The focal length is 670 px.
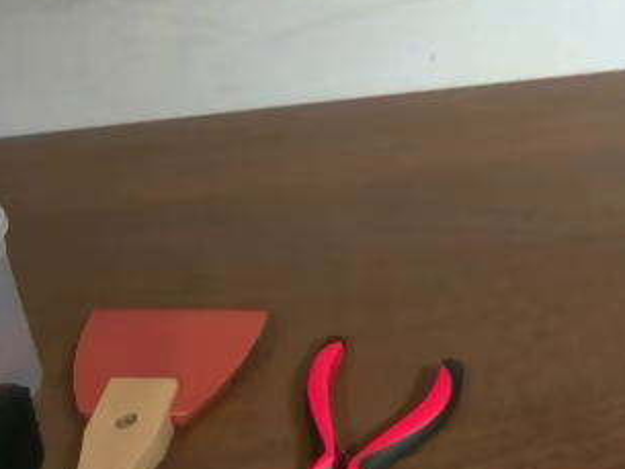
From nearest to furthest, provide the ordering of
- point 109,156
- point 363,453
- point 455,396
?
point 363,453 → point 455,396 → point 109,156

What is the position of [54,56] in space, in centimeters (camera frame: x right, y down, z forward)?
(-23.0, -16.0, 60.0)

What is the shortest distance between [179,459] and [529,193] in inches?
11.45

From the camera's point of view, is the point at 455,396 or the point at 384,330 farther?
the point at 384,330

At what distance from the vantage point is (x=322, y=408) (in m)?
0.310

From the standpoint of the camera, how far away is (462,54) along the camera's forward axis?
2.005ft

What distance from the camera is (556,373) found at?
0.326m

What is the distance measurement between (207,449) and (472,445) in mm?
119

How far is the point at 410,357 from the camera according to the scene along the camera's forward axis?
0.346 m

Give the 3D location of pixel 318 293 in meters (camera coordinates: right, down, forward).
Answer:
(0.005, 0.034, 0.396)

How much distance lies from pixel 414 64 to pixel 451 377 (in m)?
0.378

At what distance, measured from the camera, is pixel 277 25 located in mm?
592

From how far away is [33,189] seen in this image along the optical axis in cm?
53.8

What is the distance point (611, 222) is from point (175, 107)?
40.1cm

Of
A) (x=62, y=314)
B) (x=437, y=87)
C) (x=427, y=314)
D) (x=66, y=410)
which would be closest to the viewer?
(x=66, y=410)

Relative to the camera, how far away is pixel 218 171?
1.742ft

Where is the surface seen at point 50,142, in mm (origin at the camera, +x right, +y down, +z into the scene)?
(-235, -84, 611)

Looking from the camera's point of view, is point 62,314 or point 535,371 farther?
point 62,314

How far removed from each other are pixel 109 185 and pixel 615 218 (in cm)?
37.3

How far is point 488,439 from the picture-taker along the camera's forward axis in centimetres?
30.0

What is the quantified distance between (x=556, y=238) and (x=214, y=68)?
35.0 cm

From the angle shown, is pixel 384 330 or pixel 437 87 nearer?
pixel 384 330

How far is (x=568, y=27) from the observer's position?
0.601 m
